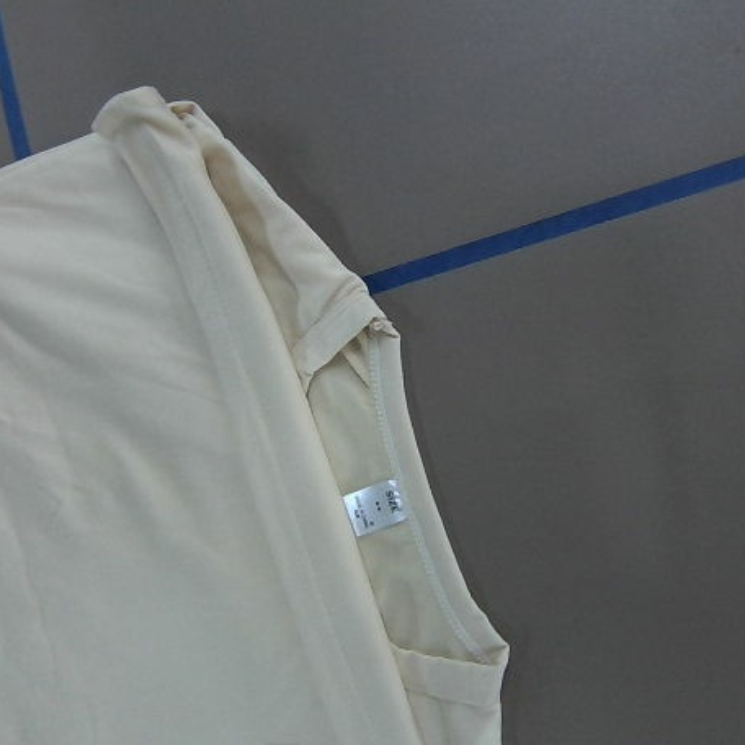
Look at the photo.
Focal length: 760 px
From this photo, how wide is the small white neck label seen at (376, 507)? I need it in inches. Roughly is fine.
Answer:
1 inch
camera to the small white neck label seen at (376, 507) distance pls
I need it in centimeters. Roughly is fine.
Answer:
36 centimeters
